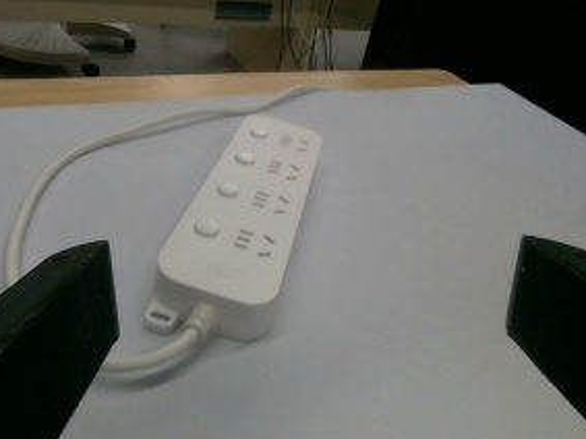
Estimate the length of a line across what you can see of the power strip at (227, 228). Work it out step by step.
Physical span ≈ 6.6 cm
Opposite edges: (183, 216), (290, 246)
Apparent span = √((290 - 183)² + (246 - 216)²) = 111 px
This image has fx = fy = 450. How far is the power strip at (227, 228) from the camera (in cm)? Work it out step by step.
Depth = focal length · physical span / apparent span = 450 · 6.6 / 111 = 26.8 cm
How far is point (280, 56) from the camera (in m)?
1.740
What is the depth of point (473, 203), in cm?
40.5
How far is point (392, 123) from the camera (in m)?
0.498
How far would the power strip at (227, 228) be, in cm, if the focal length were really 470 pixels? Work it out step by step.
Depth = focal length · physical span / apparent span = 470 · 6.6 / 111 = 27.9 cm
